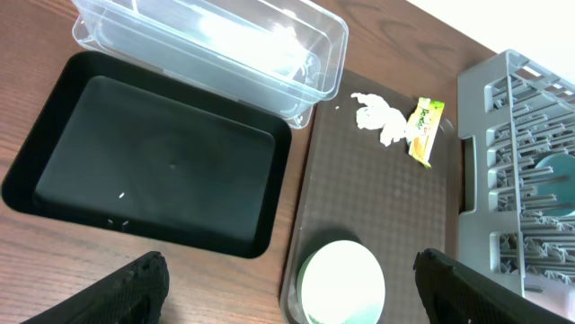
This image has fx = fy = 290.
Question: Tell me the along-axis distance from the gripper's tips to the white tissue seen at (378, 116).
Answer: Something like 41.0 centimetres.

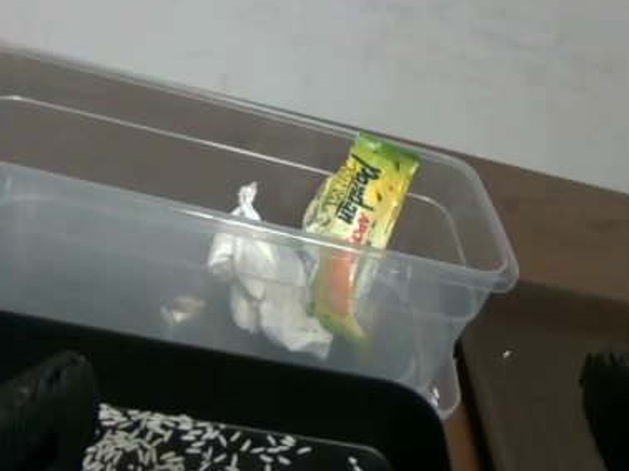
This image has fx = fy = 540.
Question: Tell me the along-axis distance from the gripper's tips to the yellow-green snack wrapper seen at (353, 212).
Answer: Something like 23.1 centimetres.

